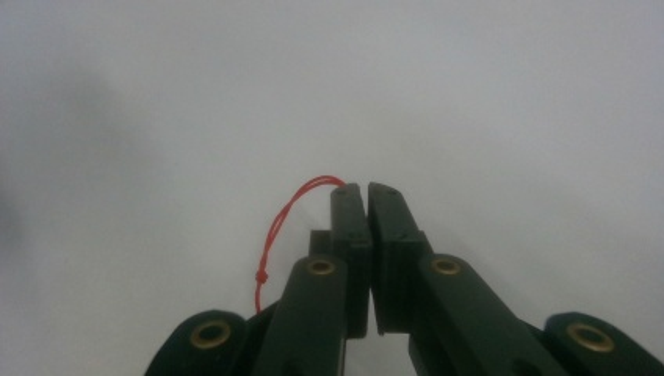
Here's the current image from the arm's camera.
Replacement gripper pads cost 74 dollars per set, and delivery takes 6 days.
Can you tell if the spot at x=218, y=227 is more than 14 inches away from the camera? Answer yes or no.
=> no
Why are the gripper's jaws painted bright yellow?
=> The gripper's jaws aren't yellow; they are dark, almost black.
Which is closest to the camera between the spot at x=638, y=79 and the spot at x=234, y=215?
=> The spot at x=234, y=215 sits closer.
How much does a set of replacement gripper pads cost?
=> 74 dollars
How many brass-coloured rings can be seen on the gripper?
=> Four
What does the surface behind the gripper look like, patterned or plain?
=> Plain, with soft faint shadows
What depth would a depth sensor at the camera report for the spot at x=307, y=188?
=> Maybe 6.7 inches.
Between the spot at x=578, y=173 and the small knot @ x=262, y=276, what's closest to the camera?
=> the small knot @ x=262, y=276
